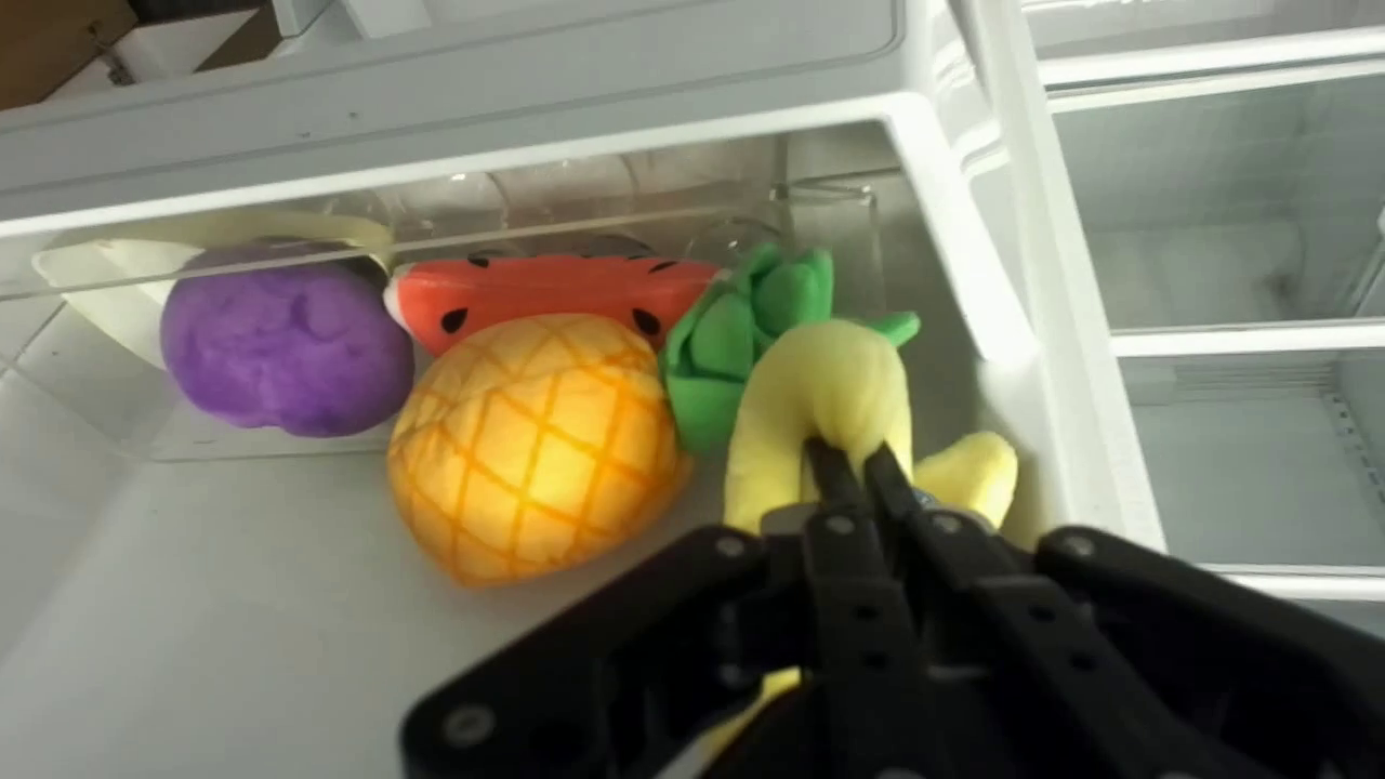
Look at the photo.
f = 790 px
<question>what depth is the orange plush pineapple at
[centimeters]</question>
<answer>22.7</answer>
<question>The orange plush pineapple less wide than 21 centimeters? Return a boolean.</question>
<answer>True</answer>
<question>Work out how far the orange plush pineapple at (536,458) is from the purple plush at (286,344). [centimeters]</question>
<answer>11.2</answer>
